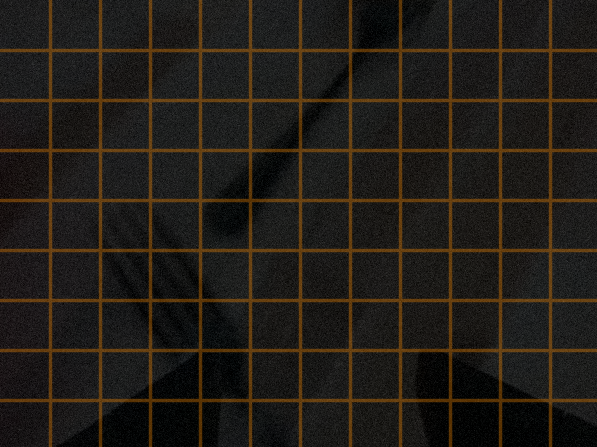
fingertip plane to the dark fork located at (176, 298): 76 millimeters
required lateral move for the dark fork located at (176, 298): left
